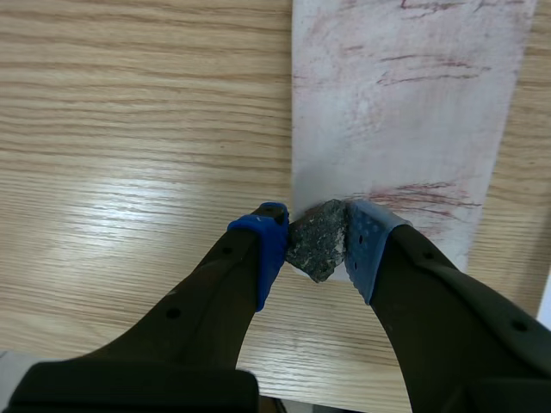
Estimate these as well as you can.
Which of the surface at (140, 261) and the surface at (301, 83) is at the greater distance from the camera? Use a full sentence. Answer: Between the surface at (140, 261) and the surface at (301, 83), the object deeper in the scene is the surface at (140, 261).
Camera-wise, the surface at (396, 99) or the surface at (257, 125), which is closer? Use a full sentence. Answer: The surface at (396, 99) and the surface at (257, 125) differ in depth, and the closer of them is the surface at (396, 99).
Can you measure the surface at (108, 57) to the surface at (537, 38)? Measure in centimetres. A rough figure will do. Use a full sentence. Answer: The segment joining the surface at (108, 57) and the surface at (537, 38) has a length of 14 centimeters.
How far back from the lens is the surface at (108, 57)? Measure in centimetres. A rough figure will do. Use a full sentence. Answer: In this image, the depth of the surface at (108, 57) is roughly 12 centimeters.
Let me know the depth of the surface at (273, 181). Measure in centimetres. A rough figure will do. Use a full sentence. Answer: As far as I can tell, the surface at (273, 181) is 13 centimeters from the camera.
depth from camera for the surface at (537, 38)
Measure in centimetres. A rough figure will do. Use a full sentence. Answer: As far as I can tell, the surface at (537, 38) is 10 centimeters from the camera.
Now find how far the surface at (396, 99) is from the surface at (301, 83). Measure in centimetres. A rough figure will do. Use a full sentence. Answer: Going straight from the surface at (301, 83) to the surface at (396, 99) covers 3 centimeters.
